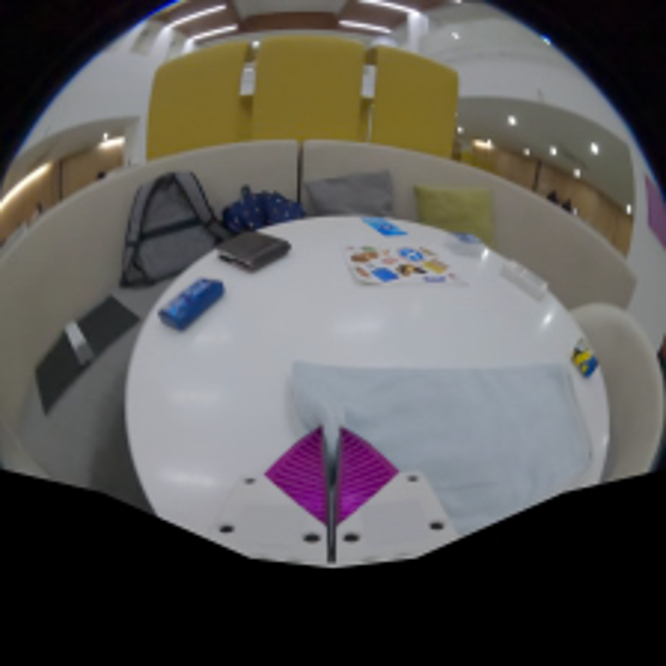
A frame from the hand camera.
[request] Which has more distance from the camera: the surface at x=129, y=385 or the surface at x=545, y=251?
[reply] surface at x=545, y=251
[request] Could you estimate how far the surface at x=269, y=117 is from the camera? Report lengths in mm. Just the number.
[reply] 921
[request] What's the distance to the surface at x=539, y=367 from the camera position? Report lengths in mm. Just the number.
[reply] 266
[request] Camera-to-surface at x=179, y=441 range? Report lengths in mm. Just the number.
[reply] 189
